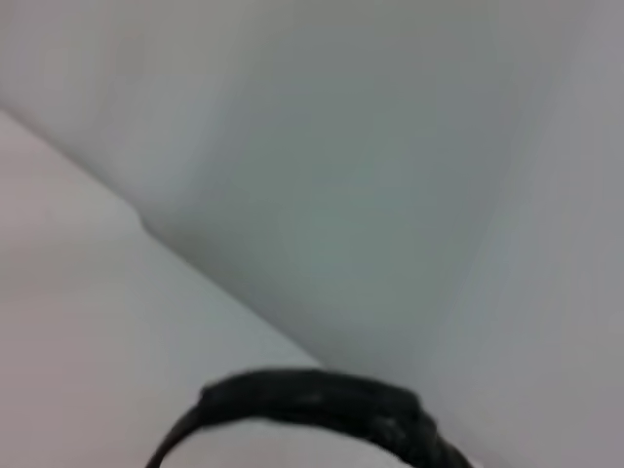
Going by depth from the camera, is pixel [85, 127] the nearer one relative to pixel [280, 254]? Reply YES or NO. NO.
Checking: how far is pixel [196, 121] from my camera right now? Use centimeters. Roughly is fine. Approx. 58 centimetres.
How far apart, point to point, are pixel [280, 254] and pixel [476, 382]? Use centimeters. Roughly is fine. Approx. 20 centimetres.
